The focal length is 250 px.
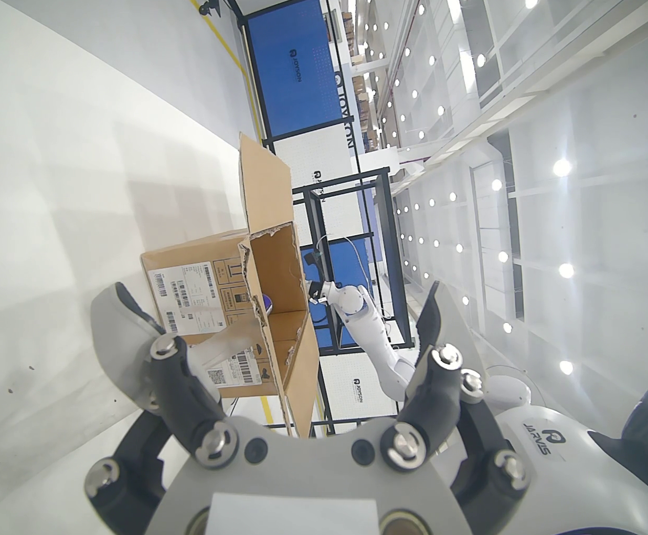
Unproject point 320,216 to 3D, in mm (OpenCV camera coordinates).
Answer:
(-20, -270, 1334)

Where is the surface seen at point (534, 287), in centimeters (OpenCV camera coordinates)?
(336.5, 32.3, 401.0)

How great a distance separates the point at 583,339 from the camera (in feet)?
10.95

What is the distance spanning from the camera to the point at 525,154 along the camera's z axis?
381.6 cm

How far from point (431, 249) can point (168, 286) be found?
21.635 ft

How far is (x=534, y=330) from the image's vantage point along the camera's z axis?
410.8 cm

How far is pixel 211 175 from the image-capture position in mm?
554

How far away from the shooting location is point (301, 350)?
0.48 meters

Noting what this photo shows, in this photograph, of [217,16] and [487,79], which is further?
[487,79]

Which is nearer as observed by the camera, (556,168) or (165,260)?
(165,260)

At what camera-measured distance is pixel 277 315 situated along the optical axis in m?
0.63

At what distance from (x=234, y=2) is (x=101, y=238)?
3.93 meters

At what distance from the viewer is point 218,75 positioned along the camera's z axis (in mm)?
2179

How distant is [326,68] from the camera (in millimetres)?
2986

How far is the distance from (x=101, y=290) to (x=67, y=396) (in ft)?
0.37

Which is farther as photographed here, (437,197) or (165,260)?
(437,197)

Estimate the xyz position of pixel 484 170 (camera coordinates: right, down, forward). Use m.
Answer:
(2.846, -1.711, 4.510)

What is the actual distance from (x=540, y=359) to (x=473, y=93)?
14.521 ft

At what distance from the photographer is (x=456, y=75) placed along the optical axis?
4080mm

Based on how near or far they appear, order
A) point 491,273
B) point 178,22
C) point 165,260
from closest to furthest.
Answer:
1. point 165,260
2. point 178,22
3. point 491,273

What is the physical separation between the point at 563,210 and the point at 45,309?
4.83m

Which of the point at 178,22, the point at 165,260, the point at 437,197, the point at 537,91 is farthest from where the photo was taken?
the point at 437,197

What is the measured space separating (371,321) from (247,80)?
3428 millimetres
